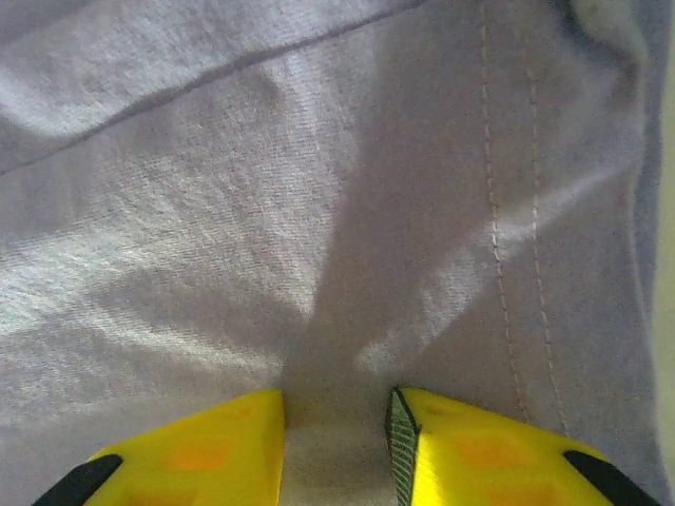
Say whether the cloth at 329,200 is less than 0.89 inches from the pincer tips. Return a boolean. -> False
